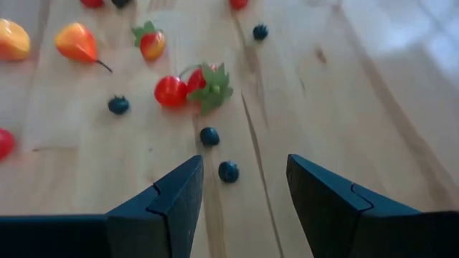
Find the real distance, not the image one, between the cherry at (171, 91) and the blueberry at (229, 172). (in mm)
Around 75 mm.
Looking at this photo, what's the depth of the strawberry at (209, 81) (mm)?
Around 168 mm.
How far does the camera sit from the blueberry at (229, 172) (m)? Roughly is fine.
Around 0.16 m.
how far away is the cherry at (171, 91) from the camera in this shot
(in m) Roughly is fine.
Around 0.18 m.
